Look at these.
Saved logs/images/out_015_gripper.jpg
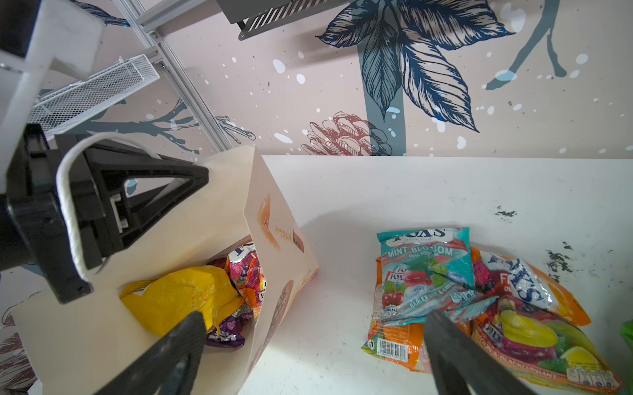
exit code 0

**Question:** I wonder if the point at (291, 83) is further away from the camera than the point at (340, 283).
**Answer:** yes

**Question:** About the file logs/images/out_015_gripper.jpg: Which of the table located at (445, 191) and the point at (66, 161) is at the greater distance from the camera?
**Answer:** the table located at (445, 191)

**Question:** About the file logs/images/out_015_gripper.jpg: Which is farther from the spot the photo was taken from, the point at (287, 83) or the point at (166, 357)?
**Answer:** the point at (287, 83)

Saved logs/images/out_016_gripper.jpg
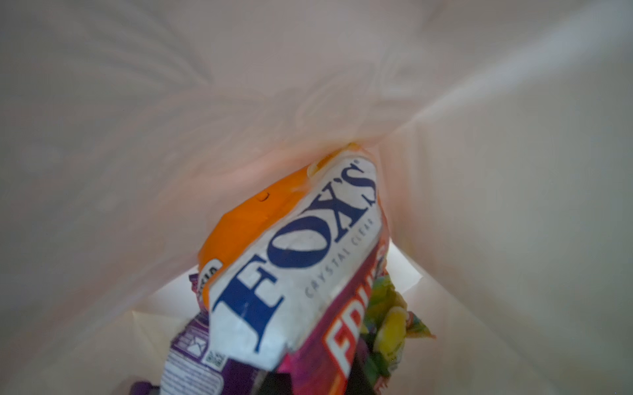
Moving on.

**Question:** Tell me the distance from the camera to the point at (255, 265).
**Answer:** 72 mm

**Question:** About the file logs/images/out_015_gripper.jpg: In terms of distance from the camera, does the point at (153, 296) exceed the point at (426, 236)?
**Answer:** no

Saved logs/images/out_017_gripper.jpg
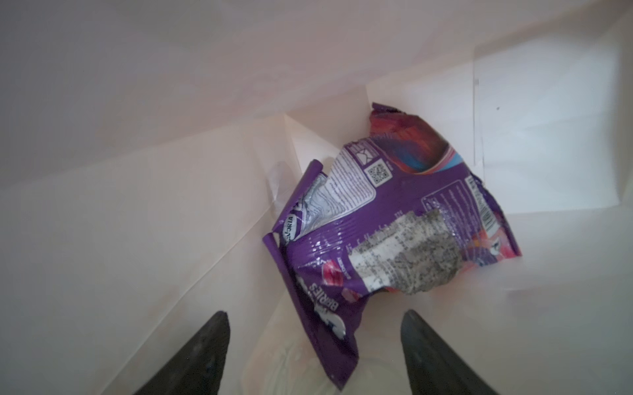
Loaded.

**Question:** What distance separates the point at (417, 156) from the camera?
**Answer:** 188 mm

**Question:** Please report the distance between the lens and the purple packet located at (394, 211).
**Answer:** 177 mm

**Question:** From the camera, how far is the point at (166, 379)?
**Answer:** 61 mm

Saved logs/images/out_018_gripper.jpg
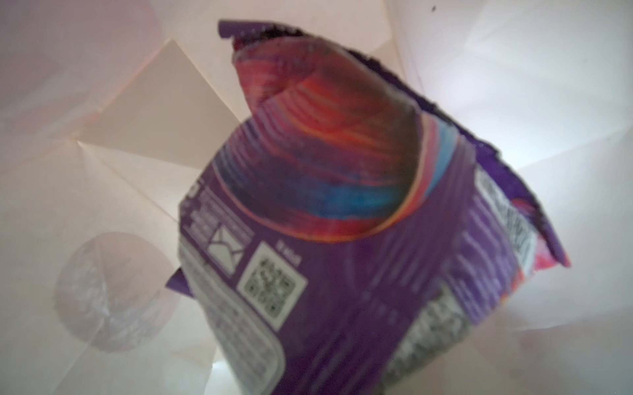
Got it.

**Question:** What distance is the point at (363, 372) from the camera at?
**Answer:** 46 mm

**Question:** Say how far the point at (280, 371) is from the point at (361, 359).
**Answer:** 19 mm

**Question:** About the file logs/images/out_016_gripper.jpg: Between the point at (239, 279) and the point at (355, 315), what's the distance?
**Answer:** 37 mm

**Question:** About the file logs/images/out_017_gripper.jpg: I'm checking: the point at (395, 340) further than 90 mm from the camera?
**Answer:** yes

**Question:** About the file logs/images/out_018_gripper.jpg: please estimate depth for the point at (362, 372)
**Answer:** 46 mm

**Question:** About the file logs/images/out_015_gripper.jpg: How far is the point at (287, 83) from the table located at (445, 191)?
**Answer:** 441 mm

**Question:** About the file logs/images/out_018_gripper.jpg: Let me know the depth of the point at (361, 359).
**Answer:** 45 mm

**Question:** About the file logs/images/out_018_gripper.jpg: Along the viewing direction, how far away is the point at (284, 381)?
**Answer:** 59 mm

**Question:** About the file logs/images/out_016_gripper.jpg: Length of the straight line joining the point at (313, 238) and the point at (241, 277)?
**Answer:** 25 mm

